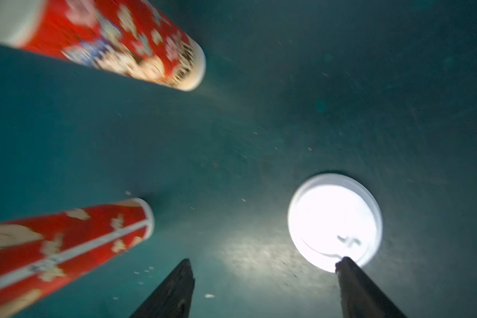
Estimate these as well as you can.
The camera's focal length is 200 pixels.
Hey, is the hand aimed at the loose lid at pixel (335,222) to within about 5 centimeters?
No

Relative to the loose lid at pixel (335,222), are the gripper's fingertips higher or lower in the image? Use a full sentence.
In the image, the gripper's fingertips appear lower than the loose lid at pixel (335,222).

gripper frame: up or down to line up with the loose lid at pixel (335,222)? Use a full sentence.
For pointing at the loose lid at pixel (335,222), the required vertical shift in the gripper frame is down.

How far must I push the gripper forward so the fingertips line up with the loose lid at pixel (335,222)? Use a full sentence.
The along-axis distance from the fingertips to the loose lid at pixel (335,222) works out to 8.5 centimeters.

